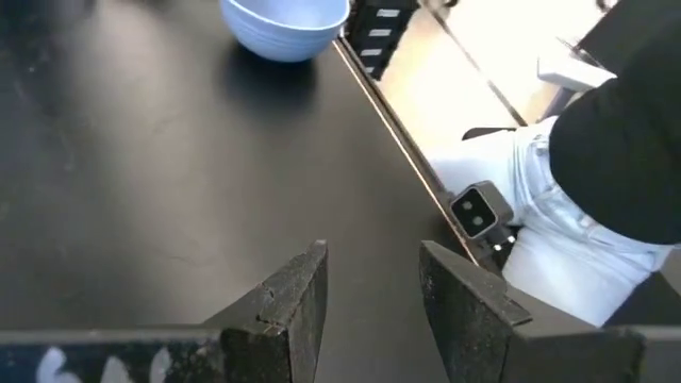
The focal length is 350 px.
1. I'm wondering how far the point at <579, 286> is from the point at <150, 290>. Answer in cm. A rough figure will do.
The distance is about 66 cm.
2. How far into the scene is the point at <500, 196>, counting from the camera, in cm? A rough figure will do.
About 34 cm.
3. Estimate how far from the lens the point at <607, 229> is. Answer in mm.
578 mm.
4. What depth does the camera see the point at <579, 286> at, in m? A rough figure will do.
It's 0.59 m away.
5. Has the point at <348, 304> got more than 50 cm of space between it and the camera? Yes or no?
No.
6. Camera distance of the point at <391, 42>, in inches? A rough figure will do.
Depth: 27 in.
